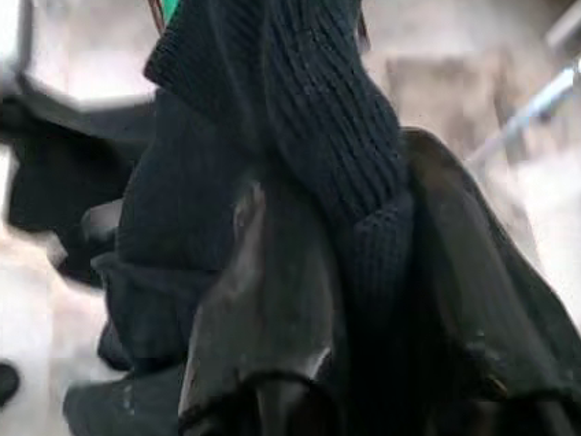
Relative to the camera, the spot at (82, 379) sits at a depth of 0.84 m.
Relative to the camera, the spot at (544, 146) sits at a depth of 1.25 m.
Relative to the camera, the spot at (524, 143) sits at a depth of 1.24 m.
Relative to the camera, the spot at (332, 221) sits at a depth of 0.07 m.
